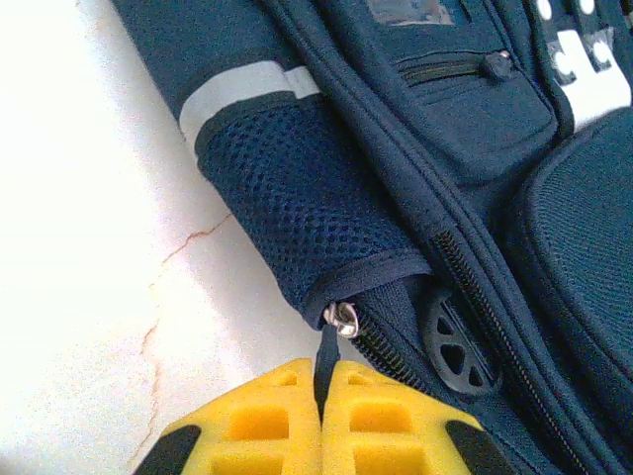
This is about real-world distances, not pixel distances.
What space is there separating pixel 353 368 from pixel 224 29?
0.342 ft

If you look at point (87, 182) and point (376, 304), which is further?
point (87, 182)

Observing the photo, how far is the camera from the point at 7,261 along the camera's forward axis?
0.121m

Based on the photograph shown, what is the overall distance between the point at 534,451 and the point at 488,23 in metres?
0.184

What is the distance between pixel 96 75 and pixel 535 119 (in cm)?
19.0

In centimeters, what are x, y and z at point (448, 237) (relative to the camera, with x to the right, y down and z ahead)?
(3.8, 0.0, 11.2)

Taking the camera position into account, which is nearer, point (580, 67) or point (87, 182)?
point (87, 182)

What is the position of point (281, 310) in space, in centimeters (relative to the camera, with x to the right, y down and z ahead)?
(-1.4, 3.0, 15.7)

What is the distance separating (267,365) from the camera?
0.149m

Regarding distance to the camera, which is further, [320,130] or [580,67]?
[580,67]

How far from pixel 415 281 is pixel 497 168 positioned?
0.067m

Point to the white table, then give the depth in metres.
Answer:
(88, 248), 0.132 metres

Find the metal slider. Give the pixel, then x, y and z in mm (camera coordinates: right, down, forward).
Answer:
(341, 320), at (6, 22, 102)

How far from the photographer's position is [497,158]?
0.496ft

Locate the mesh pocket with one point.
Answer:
(287, 187)

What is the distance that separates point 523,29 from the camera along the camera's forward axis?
0.203m

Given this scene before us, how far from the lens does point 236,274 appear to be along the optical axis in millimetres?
153

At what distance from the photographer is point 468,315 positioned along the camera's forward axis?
0.113 m

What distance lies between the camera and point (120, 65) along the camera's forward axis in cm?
15.2

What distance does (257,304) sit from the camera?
0.153 metres
